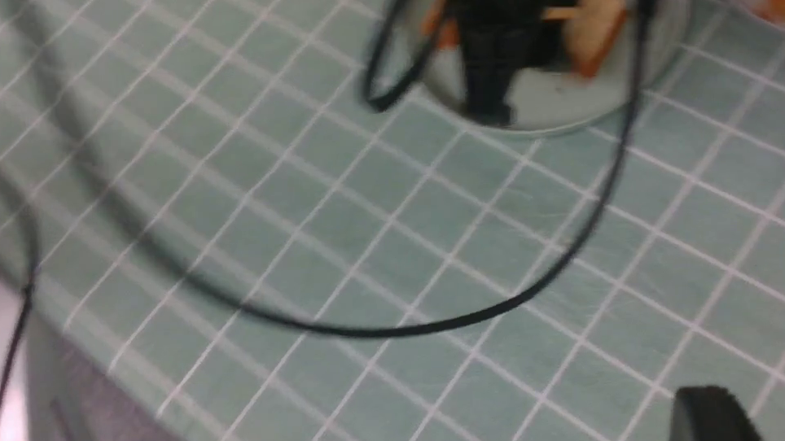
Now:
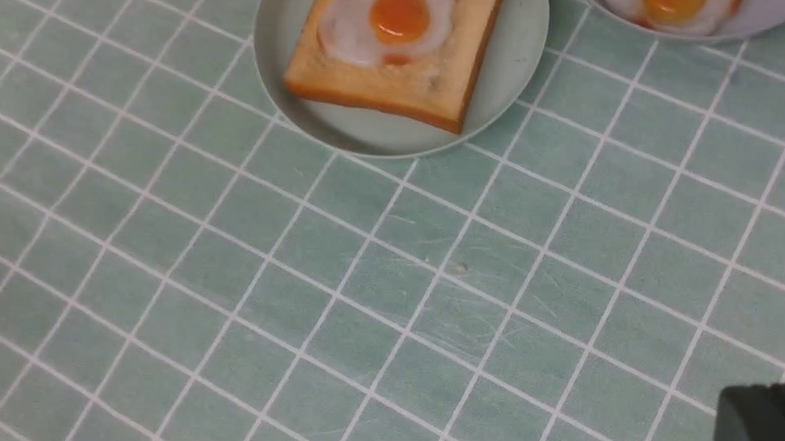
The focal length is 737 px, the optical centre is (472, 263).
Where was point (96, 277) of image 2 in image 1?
[233, 226]
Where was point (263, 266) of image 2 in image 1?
[385, 227]
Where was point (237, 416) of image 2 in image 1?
[347, 364]
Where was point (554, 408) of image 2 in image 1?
[654, 382]
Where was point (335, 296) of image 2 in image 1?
[448, 259]
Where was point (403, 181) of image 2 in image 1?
[525, 158]
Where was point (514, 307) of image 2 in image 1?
[621, 283]
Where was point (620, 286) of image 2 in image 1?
[731, 270]
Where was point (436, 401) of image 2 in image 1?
[537, 365]
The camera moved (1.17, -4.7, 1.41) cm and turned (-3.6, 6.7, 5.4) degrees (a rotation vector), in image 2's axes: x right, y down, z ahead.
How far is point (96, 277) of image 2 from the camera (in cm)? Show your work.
Match in image 1: (233, 226)
Lens distortion: small
With the camera's turn undone = (233, 226) rotated by (3.6, -6.7, -5.4) degrees = (127, 205)
Shift in y = 205 - 277 = -72 px
Pixels from centre = 205 - 263 = -58 px
Depth = (focal length · move down - pixels from centre · move ahead) / shift = (737 · (-4.7) - (-58) · 1.41) / (-72) = (-3463.9 - (-81.78)) / (-72) = -3382.12 / (-72) = 47.0 cm
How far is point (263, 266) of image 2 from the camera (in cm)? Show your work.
Match in image 1: (385, 227)
Lens distortion: small
With the camera's turn undone = (385, 227) rotated by (3.6, -6.7, -5.4) degrees = (290, 192)
Shift in y = 192 - 266 = -74 px
Pixels from centre = 192 - 263 = -71 px
Depth = (focal length · move down - pixels from centre · move ahead) / shift = (737 · (-4.7) - (-71) · 1.41) / (-74) = (-3463.9 - (-100.11)) / (-74) = -3363.79 / (-74) = 45.5 cm
